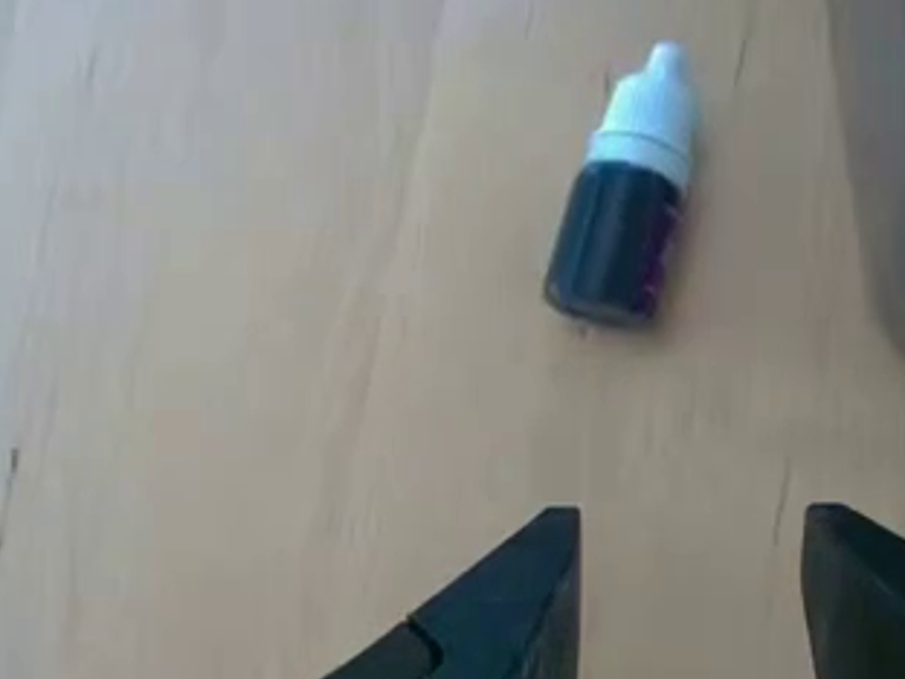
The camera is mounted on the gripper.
If this photo were cut into a left photo and a right photo, which one, left or right, would the tiny dark food coloring bottle near x=607, y=274 mostly fit into?
Answer:
Right
If you had to point to where the white cap near x=645, y=137 is, would you point left or right of centre?
Answer:
Right
